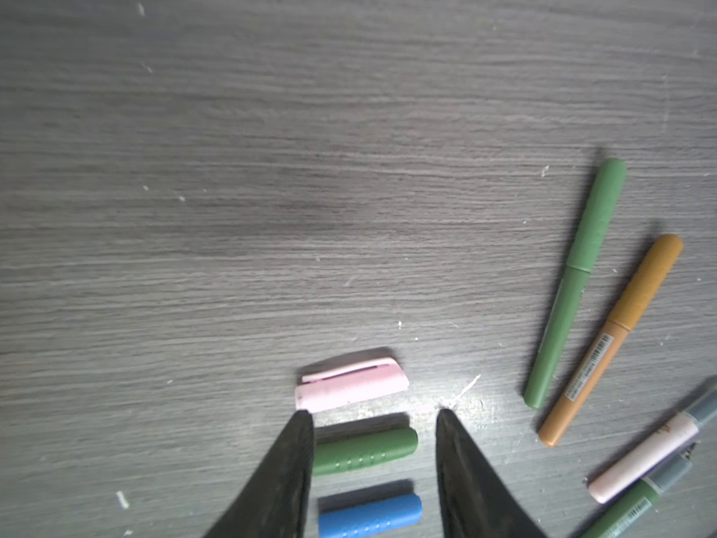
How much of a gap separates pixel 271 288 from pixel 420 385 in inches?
3.82

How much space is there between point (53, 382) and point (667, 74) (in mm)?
354

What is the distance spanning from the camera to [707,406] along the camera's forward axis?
196 millimetres

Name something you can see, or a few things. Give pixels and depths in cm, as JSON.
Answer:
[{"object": "pink cap", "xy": [351, 384], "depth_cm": 15.6}, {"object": "table", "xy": [256, 186], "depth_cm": 14.3}, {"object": "blue cap", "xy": [369, 514], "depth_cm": 17.2}, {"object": "orange-brown pen", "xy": [612, 340], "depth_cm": 17.3}, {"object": "green pen", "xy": [574, 284], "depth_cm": 16.3}, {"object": "green cap", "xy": [364, 451], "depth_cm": 16.5}]

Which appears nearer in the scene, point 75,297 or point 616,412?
point 75,297

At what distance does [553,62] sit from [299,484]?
208 millimetres

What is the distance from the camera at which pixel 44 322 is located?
0.142 m

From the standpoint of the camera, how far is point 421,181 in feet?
0.502

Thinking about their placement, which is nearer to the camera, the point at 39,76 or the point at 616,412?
the point at 39,76

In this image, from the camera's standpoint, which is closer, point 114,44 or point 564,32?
point 114,44

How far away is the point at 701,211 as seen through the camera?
0.179m

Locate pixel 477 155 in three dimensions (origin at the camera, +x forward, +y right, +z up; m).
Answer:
(0.154, 0.063, 0.056)

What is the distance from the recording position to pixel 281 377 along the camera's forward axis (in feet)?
0.527

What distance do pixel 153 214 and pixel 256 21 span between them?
0.093 m

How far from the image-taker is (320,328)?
0.522 ft

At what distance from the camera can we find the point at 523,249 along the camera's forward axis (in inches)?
6.58

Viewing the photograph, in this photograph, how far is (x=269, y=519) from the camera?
0.066m

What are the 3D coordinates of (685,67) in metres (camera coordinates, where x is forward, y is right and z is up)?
(0.162, 0.191, 0.110)
